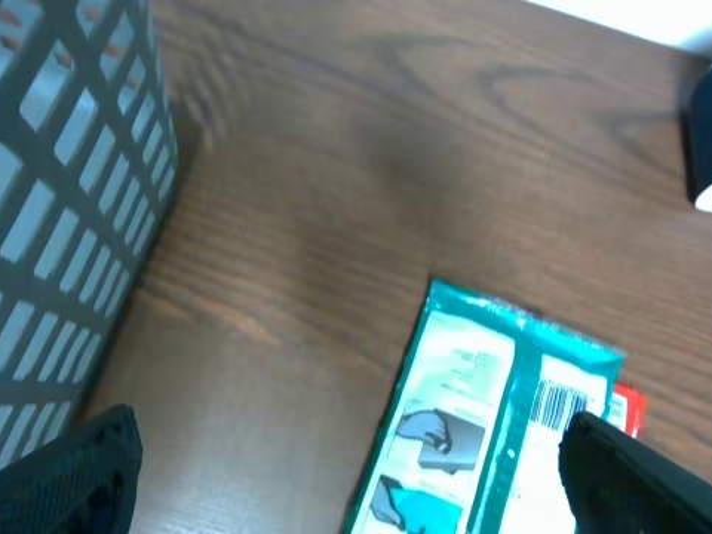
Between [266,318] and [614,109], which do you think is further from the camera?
[614,109]

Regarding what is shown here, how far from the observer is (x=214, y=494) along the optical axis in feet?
0.929

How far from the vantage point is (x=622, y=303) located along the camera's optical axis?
35.0cm

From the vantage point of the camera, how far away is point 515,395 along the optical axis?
304mm

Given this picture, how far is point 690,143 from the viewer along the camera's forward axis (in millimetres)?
400

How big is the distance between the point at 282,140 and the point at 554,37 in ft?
0.847

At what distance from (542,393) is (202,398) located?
0.214 m

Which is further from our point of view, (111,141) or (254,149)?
(254,149)

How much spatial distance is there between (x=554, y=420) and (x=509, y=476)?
46 millimetres

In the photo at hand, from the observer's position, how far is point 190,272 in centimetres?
32.0

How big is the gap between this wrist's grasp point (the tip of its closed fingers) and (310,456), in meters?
0.218

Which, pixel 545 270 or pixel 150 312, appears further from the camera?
pixel 545 270

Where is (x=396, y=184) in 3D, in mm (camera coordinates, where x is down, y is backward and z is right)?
(-61, -357, 30)

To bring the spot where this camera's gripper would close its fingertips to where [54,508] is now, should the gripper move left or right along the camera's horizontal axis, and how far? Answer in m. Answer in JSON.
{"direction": "left", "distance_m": 0.043}

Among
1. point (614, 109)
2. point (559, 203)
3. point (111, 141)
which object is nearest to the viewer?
point (111, 141)

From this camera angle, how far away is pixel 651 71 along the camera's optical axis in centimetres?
41.9

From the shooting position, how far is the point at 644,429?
32.5cm

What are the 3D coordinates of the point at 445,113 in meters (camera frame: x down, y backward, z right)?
(-0.121, -0.380, 0.071)

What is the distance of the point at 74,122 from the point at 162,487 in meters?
0.215

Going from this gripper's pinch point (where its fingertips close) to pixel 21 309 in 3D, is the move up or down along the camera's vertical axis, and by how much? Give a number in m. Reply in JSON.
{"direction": "up", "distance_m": 0.019}

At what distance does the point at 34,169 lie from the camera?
0.148 m

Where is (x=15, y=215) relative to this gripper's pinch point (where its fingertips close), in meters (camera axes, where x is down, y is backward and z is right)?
(-0.049, -0.051, -0.103)

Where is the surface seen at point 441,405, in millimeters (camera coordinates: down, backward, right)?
(86, -298, 53)

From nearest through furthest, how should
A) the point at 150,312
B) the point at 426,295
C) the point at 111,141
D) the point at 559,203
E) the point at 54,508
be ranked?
the point at 54,508, the point at 111,141, the point at 150,312, the point at 426,295, the point at 559,203

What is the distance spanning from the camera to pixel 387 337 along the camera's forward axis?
12.70 inches

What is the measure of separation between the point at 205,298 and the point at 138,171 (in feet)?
0.355

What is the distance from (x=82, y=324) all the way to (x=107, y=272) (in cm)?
2.7
